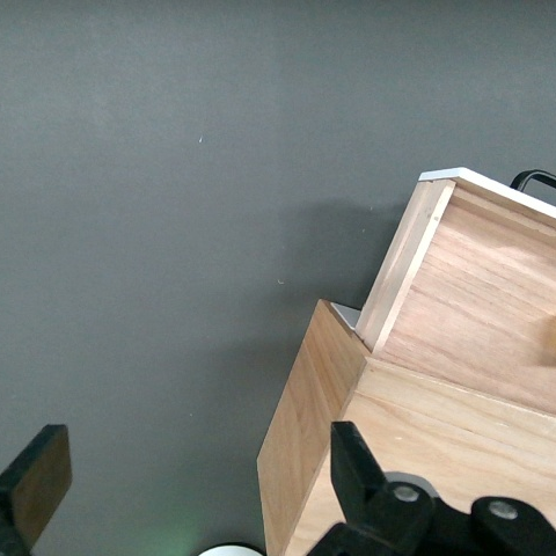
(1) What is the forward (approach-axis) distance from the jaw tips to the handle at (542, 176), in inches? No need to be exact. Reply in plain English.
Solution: Approximately 11 inches.
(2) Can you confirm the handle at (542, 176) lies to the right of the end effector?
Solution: Yep.
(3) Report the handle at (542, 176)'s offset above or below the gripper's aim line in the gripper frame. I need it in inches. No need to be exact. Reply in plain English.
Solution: Just 6 inches up.
